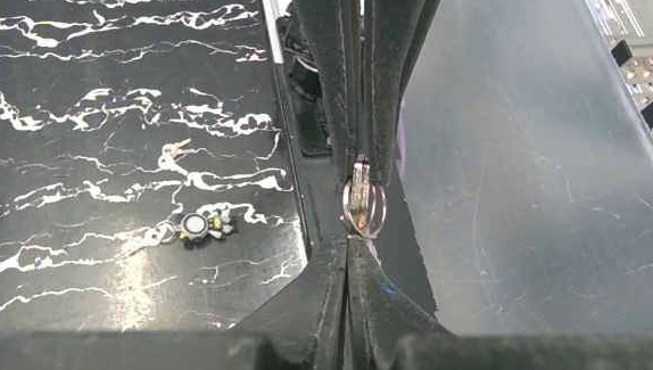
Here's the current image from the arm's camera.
### As seen in the photo, which lies farther from the camera: the spot at <652, 51> or the spot at <22, 30>?
A: the spot at <22, 30>
B: the spot at <652, 51>
B

### Hey, which is nearer the camera, the spot at <215, 306> or the spot at <195, 16>?
A: the spot at <195, 16>
B: the spot at <215, 306>
B

### How far is the spot at <116, 62> from me, looking through this camera?
A: 574 mm
B: 280 mm
A

